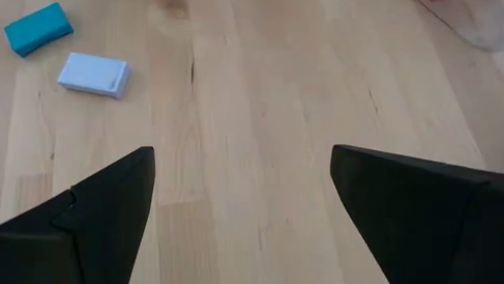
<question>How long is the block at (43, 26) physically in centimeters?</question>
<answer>6.2 centimeters</answer>
